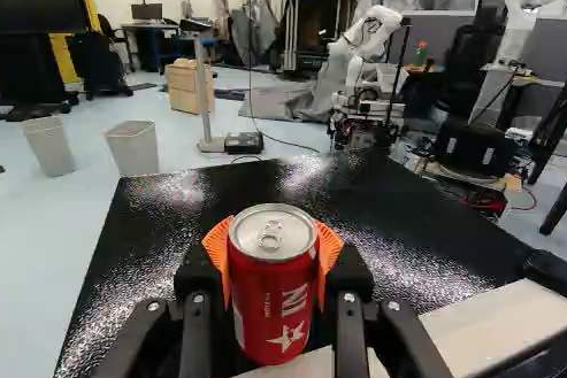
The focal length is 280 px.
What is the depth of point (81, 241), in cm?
146.8
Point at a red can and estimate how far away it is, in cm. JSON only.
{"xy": [276, 294], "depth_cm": 15.8}
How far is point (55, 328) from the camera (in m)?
1.04
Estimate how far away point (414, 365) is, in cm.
9.7
